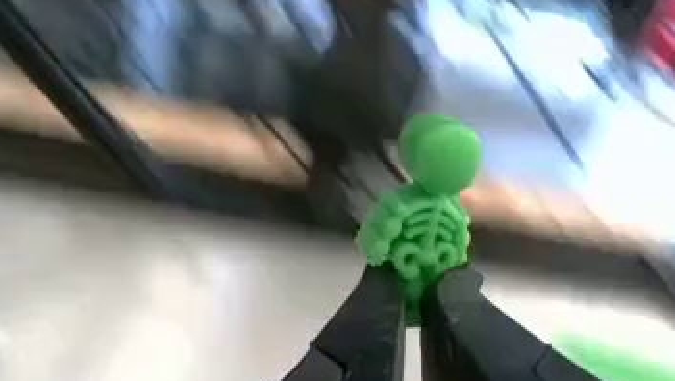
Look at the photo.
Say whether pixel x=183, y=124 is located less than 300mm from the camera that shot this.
Nope
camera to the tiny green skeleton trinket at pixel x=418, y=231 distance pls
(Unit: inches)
Approx. 4.2in
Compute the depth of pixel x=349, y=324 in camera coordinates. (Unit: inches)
Approx. 3.2in
